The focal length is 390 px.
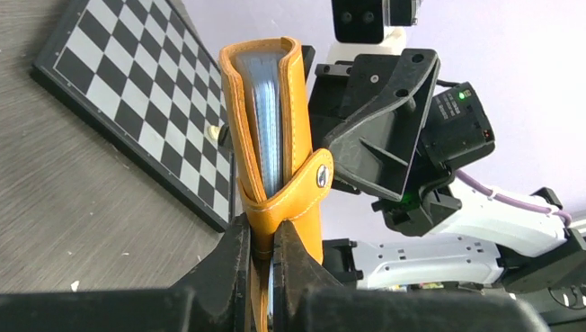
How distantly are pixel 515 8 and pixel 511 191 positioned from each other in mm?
348

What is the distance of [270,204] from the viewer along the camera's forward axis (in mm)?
130

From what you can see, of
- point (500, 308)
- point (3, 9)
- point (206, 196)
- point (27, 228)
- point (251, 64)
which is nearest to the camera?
point (500, 308)

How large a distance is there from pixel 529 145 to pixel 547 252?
1.128ft

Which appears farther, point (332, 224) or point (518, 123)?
point (332, 224)

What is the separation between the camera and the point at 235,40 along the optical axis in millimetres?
727

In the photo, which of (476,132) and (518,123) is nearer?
(476,132)

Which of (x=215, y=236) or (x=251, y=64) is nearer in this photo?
(x=251, y=64)

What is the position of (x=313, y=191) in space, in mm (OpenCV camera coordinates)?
(7, 10, 148)

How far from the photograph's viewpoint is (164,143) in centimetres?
44.5

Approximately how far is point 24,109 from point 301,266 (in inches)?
12.44

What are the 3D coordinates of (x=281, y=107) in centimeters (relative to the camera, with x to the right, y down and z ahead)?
(-0.4, -1.9, 13.1)

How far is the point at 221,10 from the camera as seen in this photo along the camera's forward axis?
70.7 cm

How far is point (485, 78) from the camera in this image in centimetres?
72.6

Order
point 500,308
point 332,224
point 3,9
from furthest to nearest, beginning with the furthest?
point 332,224 > point 3,9 > point 500,308

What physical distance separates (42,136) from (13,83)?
48 mm

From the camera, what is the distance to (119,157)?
395mm

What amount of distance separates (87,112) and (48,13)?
0.376 ft

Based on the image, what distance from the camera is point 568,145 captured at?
2.500 ft

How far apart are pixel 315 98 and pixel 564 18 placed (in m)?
0.599

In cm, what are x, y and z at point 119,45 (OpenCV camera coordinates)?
(-19.6, -13.5, 42.6)

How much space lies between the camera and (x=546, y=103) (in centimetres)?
73.4

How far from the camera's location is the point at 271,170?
0.132m
